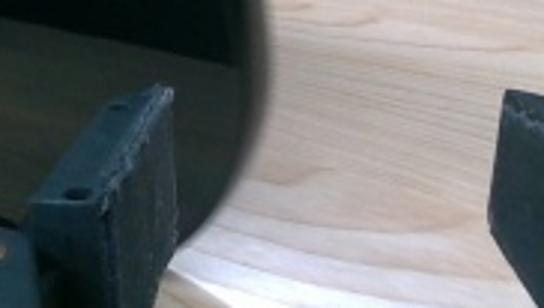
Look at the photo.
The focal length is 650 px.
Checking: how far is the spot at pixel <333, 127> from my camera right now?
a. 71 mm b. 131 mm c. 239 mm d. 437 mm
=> c. 239 mm
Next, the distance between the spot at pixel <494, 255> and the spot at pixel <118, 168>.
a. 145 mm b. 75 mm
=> a. 145 mm
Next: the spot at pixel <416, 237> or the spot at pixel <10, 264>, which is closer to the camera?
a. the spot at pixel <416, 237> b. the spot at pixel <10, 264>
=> b. the spot at pixel <10, 264>
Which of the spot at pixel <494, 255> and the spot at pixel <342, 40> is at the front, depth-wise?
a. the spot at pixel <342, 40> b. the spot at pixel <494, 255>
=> b. the spot at pixel <494, 255>
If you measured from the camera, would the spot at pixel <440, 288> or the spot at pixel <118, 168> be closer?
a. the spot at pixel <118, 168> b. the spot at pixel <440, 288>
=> a. the spot at pixel <118, 168>
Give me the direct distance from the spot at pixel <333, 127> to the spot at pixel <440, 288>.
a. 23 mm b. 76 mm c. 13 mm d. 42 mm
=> b. 76 mm
